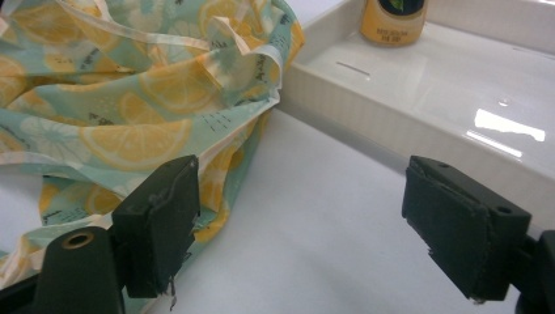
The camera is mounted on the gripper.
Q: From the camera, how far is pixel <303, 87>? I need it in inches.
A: Roughly 8.5 in
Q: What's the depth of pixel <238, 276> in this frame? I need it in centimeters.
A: Roughly 15.5 cm
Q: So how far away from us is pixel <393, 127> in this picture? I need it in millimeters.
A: Roughly 181 mm
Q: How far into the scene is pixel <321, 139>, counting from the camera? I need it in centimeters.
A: Roughly 21.2 cm
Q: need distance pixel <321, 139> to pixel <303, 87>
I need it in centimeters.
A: Roughly 4.2 cm
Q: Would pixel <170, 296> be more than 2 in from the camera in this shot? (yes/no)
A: Yes
